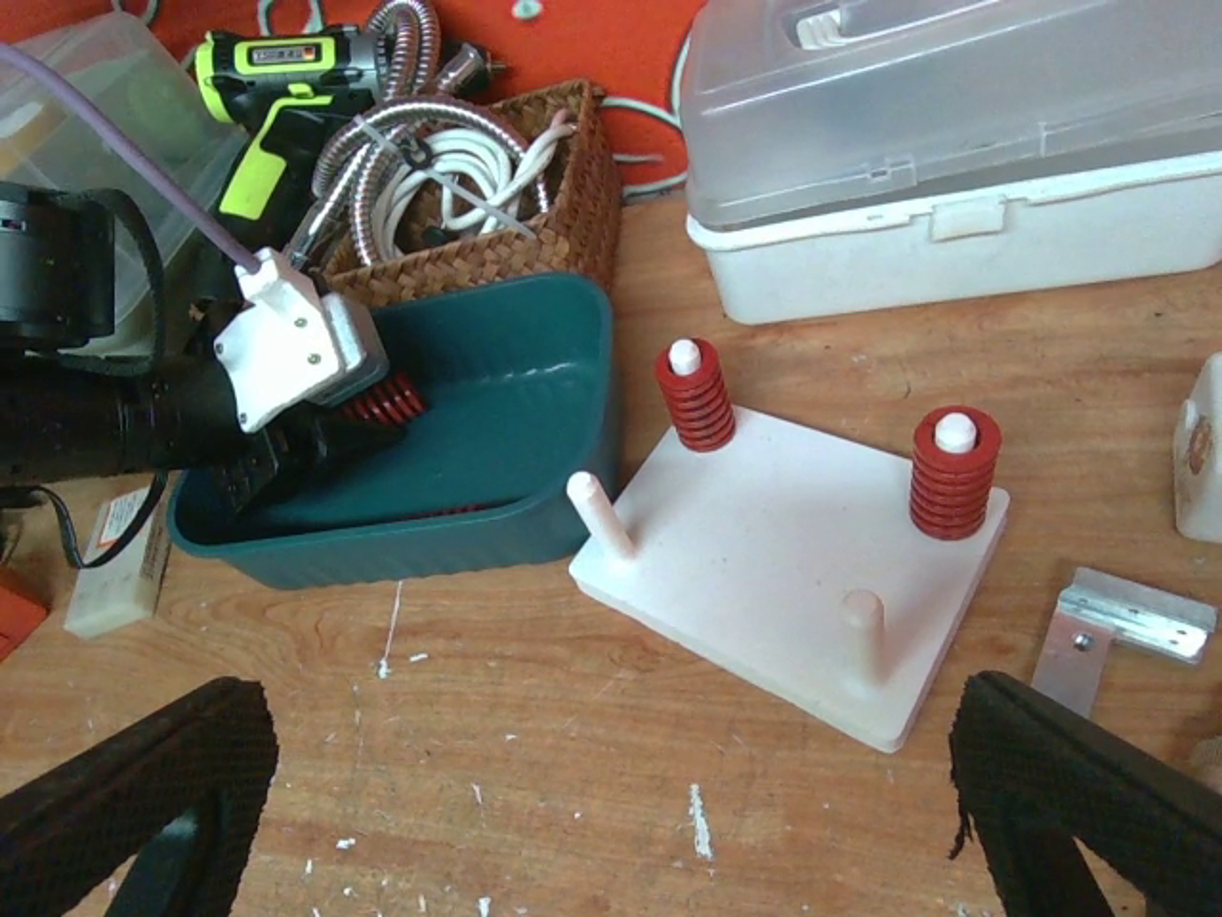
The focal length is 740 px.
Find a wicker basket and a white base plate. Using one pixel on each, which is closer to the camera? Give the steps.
Wicker basket: pixel (579, 230), depth ≈ 43.1 cm
White base plate: pixel (753, 533), depth ≈ 33.6 cm
Comparison: 33.6 < 43.1
Answer: white base plate
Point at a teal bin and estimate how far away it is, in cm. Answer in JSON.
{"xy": [510, 363], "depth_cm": 45.6}
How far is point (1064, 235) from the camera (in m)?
0.35
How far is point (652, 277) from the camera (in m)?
0.49
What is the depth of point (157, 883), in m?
0.08
